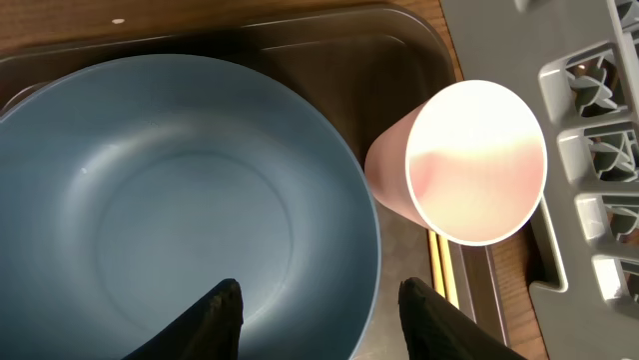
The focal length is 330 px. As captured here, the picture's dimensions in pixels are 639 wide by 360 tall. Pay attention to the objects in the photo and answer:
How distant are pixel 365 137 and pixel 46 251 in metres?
0.198

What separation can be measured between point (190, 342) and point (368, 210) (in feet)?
0.413

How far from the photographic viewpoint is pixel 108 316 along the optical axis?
0.187 metres

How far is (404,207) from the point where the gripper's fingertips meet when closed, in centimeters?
8.1

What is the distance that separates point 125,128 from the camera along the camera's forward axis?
0.598 ft

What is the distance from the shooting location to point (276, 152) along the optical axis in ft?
0.654

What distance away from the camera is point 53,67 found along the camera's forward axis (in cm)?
18.9

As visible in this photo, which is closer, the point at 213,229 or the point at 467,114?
the point at 467,114

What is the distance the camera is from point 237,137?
0.199 metres

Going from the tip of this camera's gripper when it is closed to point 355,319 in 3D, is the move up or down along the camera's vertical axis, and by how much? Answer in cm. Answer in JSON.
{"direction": "down", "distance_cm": 4.3}

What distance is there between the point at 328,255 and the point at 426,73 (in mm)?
146

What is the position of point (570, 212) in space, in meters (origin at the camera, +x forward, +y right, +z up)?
(0.201, 0.156, -0.020)

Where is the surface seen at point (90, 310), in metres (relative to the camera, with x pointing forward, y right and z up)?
(0.183, -0.132, -0.074)

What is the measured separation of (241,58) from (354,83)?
78mm

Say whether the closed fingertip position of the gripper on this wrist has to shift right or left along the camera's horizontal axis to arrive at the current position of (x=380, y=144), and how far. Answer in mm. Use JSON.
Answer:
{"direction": "right", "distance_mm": 35}

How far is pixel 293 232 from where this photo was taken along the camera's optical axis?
210 mm

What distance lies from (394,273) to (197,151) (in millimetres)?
157

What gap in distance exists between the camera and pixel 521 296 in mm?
256

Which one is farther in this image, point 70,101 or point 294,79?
point 294,79

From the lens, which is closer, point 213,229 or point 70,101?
point 70,101

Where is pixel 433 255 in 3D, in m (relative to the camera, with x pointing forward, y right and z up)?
(0.233, 0.081, -0.054)

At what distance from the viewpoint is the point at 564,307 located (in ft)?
0.753

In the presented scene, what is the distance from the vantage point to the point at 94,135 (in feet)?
0.574

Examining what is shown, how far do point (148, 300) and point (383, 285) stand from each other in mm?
152

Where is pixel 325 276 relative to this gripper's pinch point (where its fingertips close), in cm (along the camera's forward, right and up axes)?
(10.5, 0.4, -2.6)
